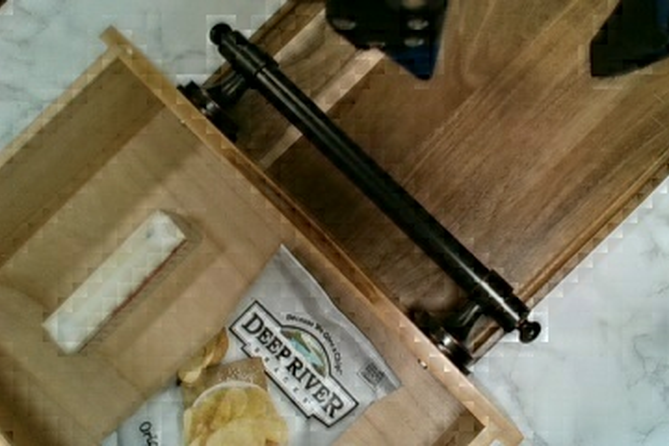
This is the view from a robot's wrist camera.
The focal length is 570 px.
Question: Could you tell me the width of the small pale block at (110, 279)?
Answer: The small pale block at (110, 279): about 2.9 centimeters.

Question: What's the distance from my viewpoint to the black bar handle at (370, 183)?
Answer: 37.9 centimeters from the camera.

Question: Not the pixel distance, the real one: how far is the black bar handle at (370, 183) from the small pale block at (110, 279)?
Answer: 19.5 centimeters or so.

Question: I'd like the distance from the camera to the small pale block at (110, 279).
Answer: About 40.1 centimeters from the camera.

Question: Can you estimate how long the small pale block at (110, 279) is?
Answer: That's around 11.3 centimeters.

